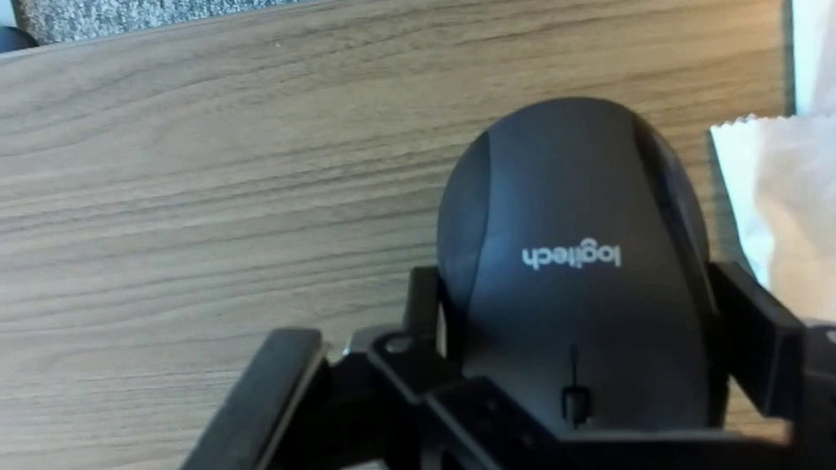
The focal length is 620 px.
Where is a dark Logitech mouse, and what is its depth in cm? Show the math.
Position in the image: (575, 244)
Endpoints: (443, 282), (707, 256)
Apparent size = √((707 − 443)² + (282 − 256)²) = 265 px
Real size ≈ 5.9 cm
Distance = focal length × real size / apparent size = 620 × 5.9 / 265 = 13.8 cm
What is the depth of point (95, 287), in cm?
27.6
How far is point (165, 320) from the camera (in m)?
0.274
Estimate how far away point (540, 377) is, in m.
0.131
